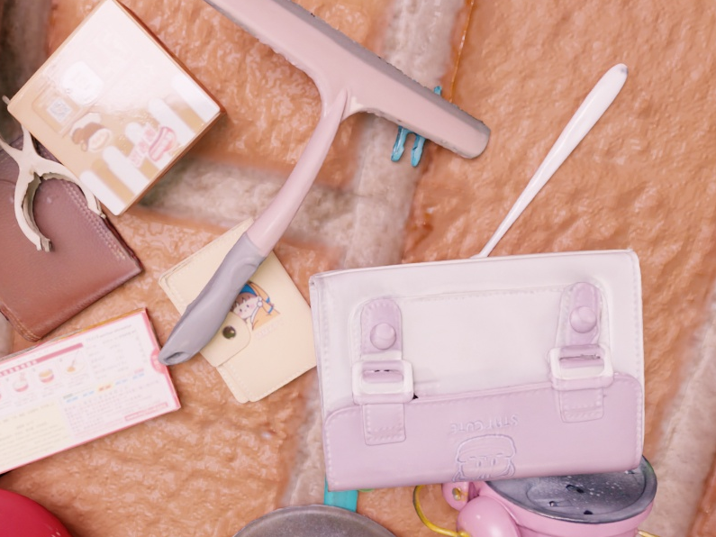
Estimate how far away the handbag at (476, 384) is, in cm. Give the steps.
Edges: (318, 370), (643, 370)
Actual span ≈ 20.8 cm
Span in the image = 643 - 318 = 325 px
Focal length ≈ 830 px
Distance from the camera = focal length * actual span / span in the image = 830 * 20.8 / 325 = 53.1 cm
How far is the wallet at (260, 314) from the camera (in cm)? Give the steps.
Edges: (202, 247), (290, 382)
Actual span ≈ 11.5 cm
Span in the image = sqrt((290 - 202)^2 + (382 - 247)^2) = 161 px
Distance from the camera = focal length * actual span / span in the image = 830 * 11.5 / 161 = 59.3 cm
